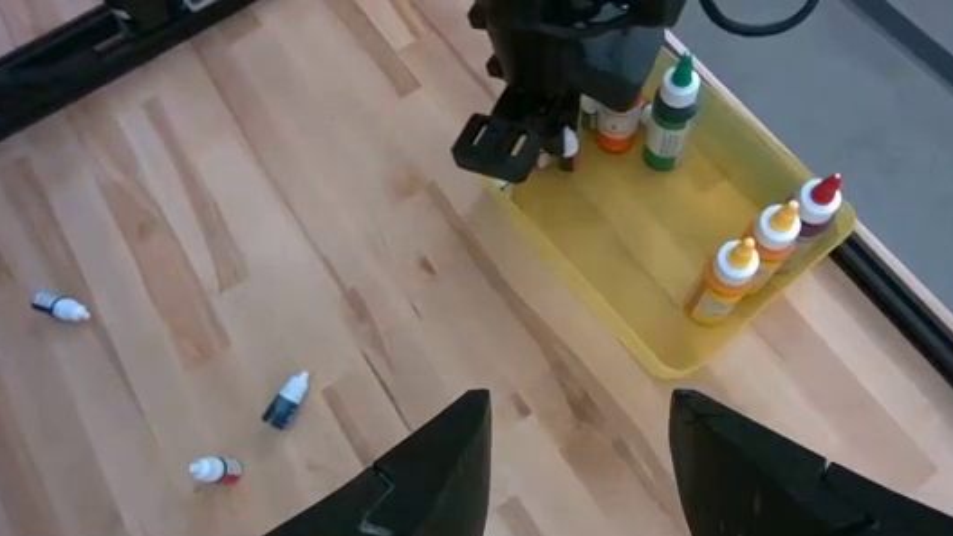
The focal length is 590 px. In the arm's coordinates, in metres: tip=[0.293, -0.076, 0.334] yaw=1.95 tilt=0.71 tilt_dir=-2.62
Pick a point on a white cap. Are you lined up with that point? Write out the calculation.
White cap: at (204, 470)
Spot straight below the gripper: (604, 502)
Error right in the image ~ -0.285 m
Error up in the image ~ 0.019 m
Image right, in the arm's axes = (cos(yaw), sin(yaw)) = (cos(1.95), sin(1.95)) = (-0.370, 0.929)
Image up, in the arm's axes = (-sin(yaw), cos(yaw)) = (-0.929, -0.370)
Move = error right * image right + error up * image up = -0.285 * (-0.370, 0.929) + 0.019 * (-0.929, -0.370) = (0.088, -0.272) m
New position = tip + move = (0.293, -0.076) + (0.088, -0.272) = (0.381, -0.348) m
Length of the move = sqrt(0.088**2 + (-0.272)**2) = 0.286 m
Lined up (within 0.02 m)? 0.286 >= 0.02, so no
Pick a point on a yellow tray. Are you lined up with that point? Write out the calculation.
Yellow tray: at (630, 224)
Spot straight below the gripper: (604, 502)
Error right in the image ~ 0.030 m
Error up in the image ~ 0.227 m
Image right, in the arm's axes = (cos(yaw), sin(yaw)) = (cos(1.95), sin(1.95)) = (-0.370, 0.929)
Image up, in the arm's axes = (-sin(yaw), cos(yaw)) = (-0.929, -0.370)
Move = error right * image right + error up * image up = 0.030 * (-0.370, 0.929) + 0.227 * (-0.929, -0.370) = (-0.222, -0.056) m
New position = tip + move = (0.293, -0.076) + (-0.222, -0.056) = (0.071, -0.132) m
Length of the move = sqrt((-0.222)**2 + (-0.056)**2) = 0.229 m
Lined up (within 0.02 m)? 0.229 >= 0.02, so no
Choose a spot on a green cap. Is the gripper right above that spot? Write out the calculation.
Green cap: at (681, 73)
Spot straight below the gripper: (604, 502)
Error right in the image ~ 0.066 m
Error up in the image ~ 0.290 m
Image right, in the arm's axes = (cos(yaw), sin(yaw)) = (cos(1.95), sin(1.95)) = (-0.370, 0.929)
Image up, in the arm's axes = (-sin(yaw), cos(yaw)) = (-0.929, -0.370)
Move = error right * image right + error up * image up = 0.066 * (-0.370, 0.929) + 0.290 * (-0.929, -0.370) = (-0.294, -0.046) m
New position = tip + move = (0.293, -0.076) + (-0.294, -0.046) = (-0.001, -0.122) m
Length of the move = sqrt((-0.294)**2 + (-0.046)**2) = 0.298 m
Lined up (within 0.02 m)? 0.298 >= 0.02, so no
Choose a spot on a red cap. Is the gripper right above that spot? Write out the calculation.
Red cap: at (825, 188)
Spot straight below the gripper: (604, 502)
Error right in the image ~ 0.152 m
Error up in the image ~ 0.193 m
Image right, in the arm's axes = (cos(yaw), sin(yaw)) = (cos(1.95), sin(1.95)) = (-0.370, 0.929)
Image up, in the arm's axes = (-sin(yaw), cos(yaw)) = (-0.929, -0.370)
Move = error right * image right + error up * image up = 0.152 * (-0.370, 0.929) + 0.193 * (-0.929, -0.370) = (-0.236, 0.070) m
New position = tip + move = (0.293, -0.076) + (-0.236, 0.070) = (0.057, -0.006) m
Length of the move = sqrt((-0.236)**2 + 0.070**2) = 0.246 m
Lined up (within 0.02 m)? 0.246 >= 0.02, so no
